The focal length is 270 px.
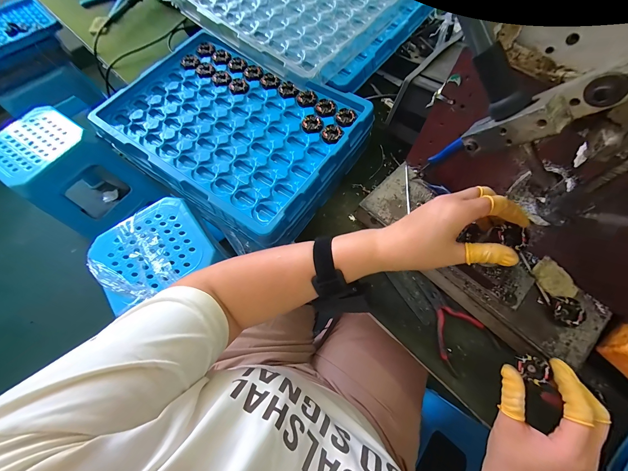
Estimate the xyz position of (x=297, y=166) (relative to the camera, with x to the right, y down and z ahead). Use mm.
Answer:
(-24, -100, 385)

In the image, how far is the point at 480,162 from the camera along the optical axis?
31.9 cm

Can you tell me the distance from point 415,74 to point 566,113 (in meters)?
0.21

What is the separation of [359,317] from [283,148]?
0.34 metres

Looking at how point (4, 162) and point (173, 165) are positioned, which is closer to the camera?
point (173, 165)

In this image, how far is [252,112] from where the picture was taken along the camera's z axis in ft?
1.41

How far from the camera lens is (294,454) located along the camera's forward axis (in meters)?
0.22

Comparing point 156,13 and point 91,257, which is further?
point 91,257

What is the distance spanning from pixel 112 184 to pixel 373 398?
1.56m

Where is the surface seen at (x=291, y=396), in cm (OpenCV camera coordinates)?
(-2.2, 16.1, 26.6)

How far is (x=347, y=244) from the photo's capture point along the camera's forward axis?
0.914 feet

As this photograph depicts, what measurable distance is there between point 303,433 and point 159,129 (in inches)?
18.22

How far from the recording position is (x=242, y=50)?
449mm

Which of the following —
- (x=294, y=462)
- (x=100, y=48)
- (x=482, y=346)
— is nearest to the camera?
(x=294, y=462)

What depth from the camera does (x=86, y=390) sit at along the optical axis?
6.61 inches

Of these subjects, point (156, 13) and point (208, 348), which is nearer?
point (208, 348)

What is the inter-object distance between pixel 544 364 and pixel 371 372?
0.24m

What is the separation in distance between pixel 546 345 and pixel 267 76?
1.754 feet

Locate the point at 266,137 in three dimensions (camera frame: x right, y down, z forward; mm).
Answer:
(-73, -150, 407)

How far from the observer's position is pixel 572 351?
28.4 cm

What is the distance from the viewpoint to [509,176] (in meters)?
0.30

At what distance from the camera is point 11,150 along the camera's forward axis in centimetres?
90.2

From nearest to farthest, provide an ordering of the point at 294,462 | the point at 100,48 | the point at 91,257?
the point at 294,462 → the point at 100,48 → the point at 91,257
